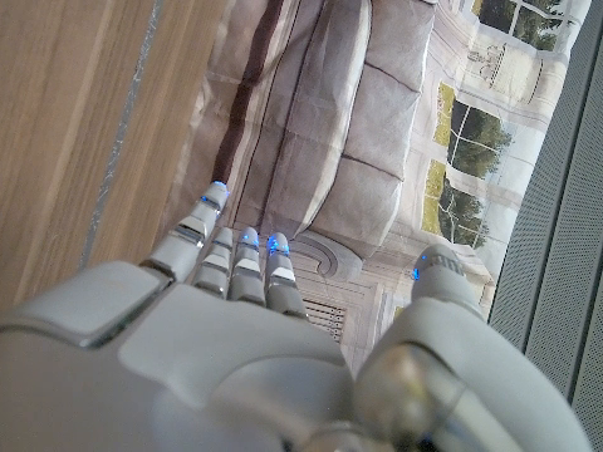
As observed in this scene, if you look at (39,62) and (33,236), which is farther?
(33,236)

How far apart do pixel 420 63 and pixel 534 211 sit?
1131 millimetres

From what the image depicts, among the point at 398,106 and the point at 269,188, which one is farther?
the point at 398,106

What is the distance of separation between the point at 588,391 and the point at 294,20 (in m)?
1.499

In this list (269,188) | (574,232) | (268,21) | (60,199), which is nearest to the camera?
(60,199)

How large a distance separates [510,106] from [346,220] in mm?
535

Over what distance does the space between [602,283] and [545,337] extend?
27.5cm

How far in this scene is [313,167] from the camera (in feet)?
1.818

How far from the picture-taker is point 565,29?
0.767 meters

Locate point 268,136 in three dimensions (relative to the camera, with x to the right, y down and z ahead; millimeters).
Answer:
(-68, -163, 554)

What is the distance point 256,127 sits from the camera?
0.557 m

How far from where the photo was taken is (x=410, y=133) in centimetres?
63.0

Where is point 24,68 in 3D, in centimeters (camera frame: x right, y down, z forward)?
(-17.0, -8.9, 16.0)

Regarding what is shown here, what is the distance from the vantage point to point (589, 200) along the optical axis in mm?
1277

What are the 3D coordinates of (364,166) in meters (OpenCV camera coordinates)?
(0.124, -0.109, 0.577)

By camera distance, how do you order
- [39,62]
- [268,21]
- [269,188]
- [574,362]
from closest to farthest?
[39,62] < [269,188] < [268,21] < [574,362]

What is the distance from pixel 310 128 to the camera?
560 millimetres

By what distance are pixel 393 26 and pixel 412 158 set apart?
0.843ft

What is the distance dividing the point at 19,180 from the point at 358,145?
520mm

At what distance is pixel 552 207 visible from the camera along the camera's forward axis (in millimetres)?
1374

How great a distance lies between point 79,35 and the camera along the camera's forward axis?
199 mm

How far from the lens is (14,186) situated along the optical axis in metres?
0.174

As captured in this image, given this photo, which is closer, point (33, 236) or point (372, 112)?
point (33, 236)
